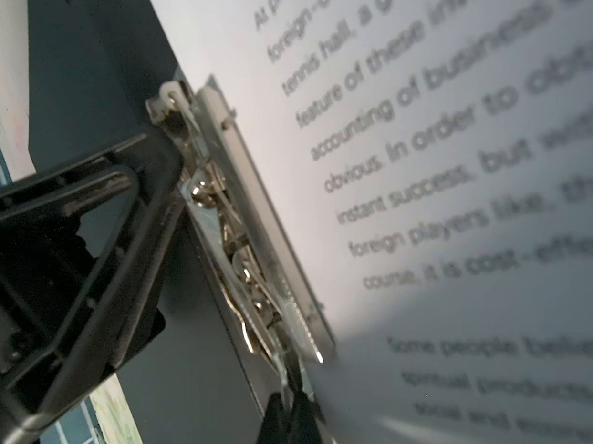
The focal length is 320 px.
Range to point 183,101? Measure in millimetres. Leave out the unit.
83
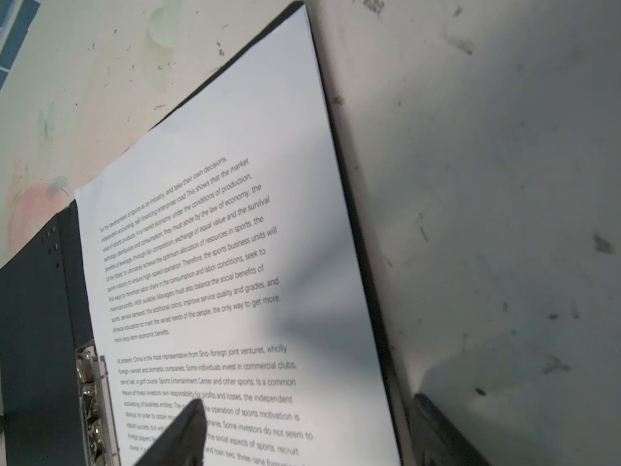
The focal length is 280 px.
Range to point 573,97? Measure in millimetres. Leave out the unit.
78
